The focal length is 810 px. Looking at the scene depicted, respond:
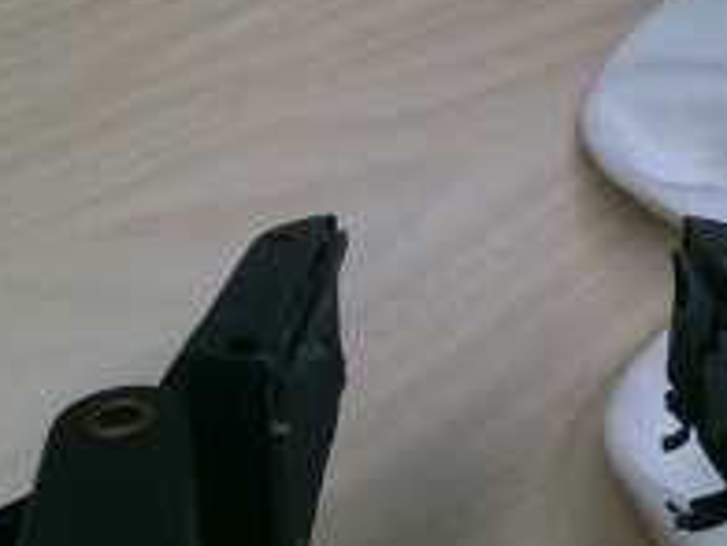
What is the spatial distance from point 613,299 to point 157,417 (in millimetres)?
108

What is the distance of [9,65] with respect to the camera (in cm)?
17.5

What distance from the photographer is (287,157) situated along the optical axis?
0.541ft

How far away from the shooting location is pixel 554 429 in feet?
0.452

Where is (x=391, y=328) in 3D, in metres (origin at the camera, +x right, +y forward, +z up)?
(0.005, 0.147, -0.010)

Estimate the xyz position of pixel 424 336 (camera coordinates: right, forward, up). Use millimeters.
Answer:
(11, 146, -11)

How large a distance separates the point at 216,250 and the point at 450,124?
5.6cm

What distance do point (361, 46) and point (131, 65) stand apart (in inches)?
1.96

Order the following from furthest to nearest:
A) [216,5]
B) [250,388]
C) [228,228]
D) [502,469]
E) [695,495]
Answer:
[216,5], [228,228], [502,469], [695,495], [250,388]

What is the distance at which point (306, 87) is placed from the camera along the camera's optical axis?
175mm

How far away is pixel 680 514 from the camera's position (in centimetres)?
11.2

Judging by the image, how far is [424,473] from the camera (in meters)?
0.134

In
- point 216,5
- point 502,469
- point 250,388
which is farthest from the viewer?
point 216,5

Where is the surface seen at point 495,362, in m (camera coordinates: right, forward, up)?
(0.024, 0.144, -0.016)

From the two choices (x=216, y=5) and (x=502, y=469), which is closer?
(x=502, y=469)

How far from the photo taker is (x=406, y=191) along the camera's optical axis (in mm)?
162

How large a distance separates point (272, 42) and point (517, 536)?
4.58 inches

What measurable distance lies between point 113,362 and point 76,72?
68 millimetres

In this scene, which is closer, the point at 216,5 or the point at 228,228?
the point at 228,228

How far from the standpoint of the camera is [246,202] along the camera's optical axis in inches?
6.28

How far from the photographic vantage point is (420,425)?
0.138 meters

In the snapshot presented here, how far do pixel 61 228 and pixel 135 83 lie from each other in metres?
0.038

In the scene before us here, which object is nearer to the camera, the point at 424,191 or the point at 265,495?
the point at 265,495
